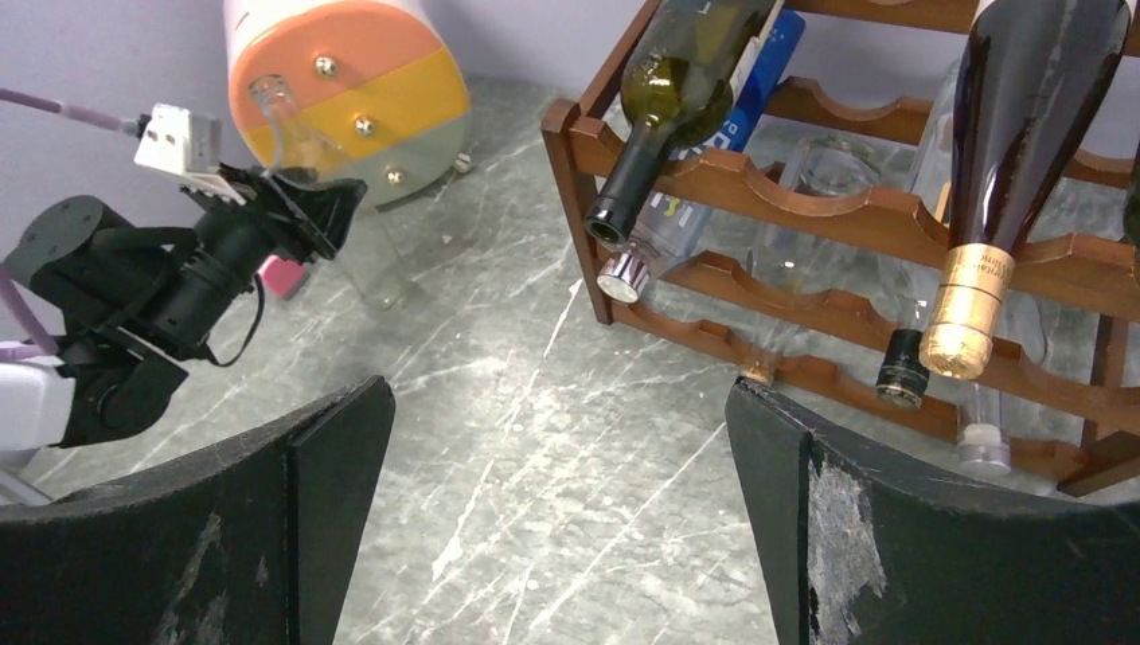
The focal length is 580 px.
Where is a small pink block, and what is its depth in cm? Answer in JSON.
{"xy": [282, 285], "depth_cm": 67.8}
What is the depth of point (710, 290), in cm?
46.2
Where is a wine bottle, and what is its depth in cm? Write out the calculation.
Position in the image: (706, 34)
Edges: (622, 85), (716, 132)
Size in the image = √((716 - 622)² + (132 - 85)²) = 105 px
Real size ≈ 6.6 cm
Distance = focal length × real size / size in the image = 580 × 6.6 / 105 = 36.5 cm
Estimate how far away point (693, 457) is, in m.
0.523
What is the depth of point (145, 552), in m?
0.067
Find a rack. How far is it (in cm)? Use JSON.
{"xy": [1074, 268], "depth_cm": 28.4}
